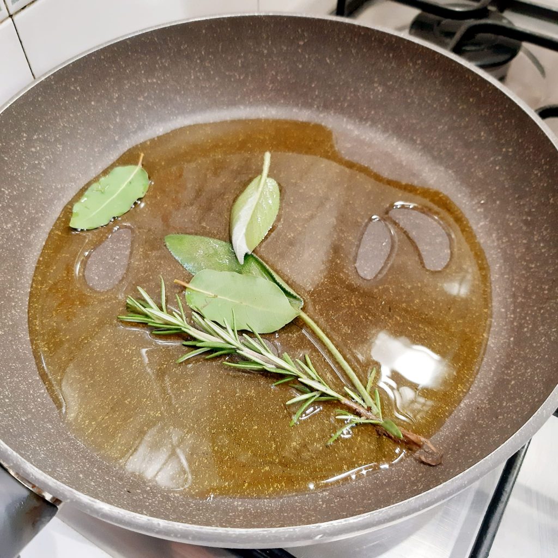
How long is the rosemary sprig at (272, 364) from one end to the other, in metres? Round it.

0.14 metres

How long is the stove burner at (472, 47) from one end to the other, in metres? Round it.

0.06 metres

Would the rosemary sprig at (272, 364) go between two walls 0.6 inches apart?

No

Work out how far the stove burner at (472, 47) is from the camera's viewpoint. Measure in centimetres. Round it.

44 centimetres

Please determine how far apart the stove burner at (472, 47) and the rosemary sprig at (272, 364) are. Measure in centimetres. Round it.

23 centimetres

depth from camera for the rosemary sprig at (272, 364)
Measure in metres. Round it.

0.32 metres

